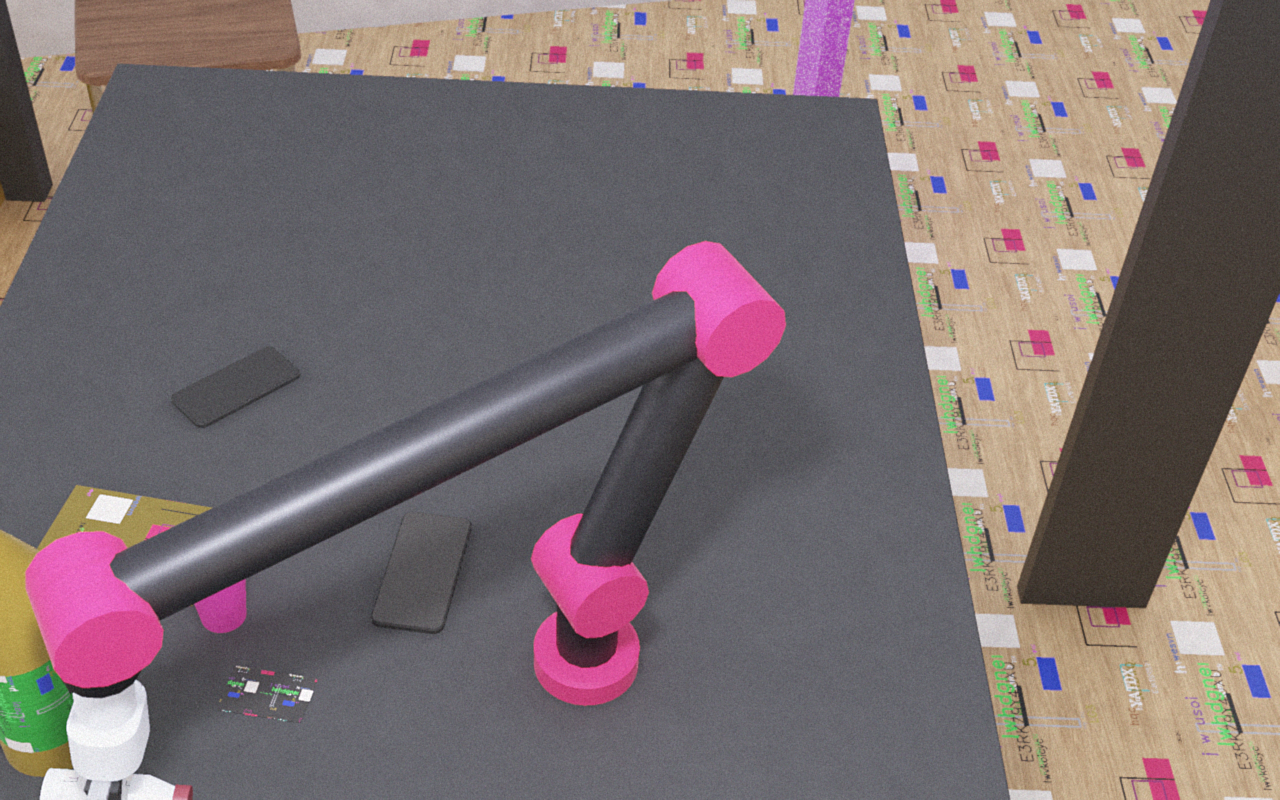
Input: Does the card seen at (267, 694) lie farther from the camera than the phone seen at (235, 387)? (Y/N)
Output: N
Input: Between point (617, 331) and point (343, 434), which is nearer the lens?
Output: point (617, 331)
Input: Give me the depth of point (1005, 116).
Output: 12.9 feet
Input: Please identify which of point (123, 705) and point (56, 219) is nearest the camera.
Output: point (123, 705)
Input: Is point (1101, 489) at a shallower depth than point (373, 441)? (Y/N)
Output: N
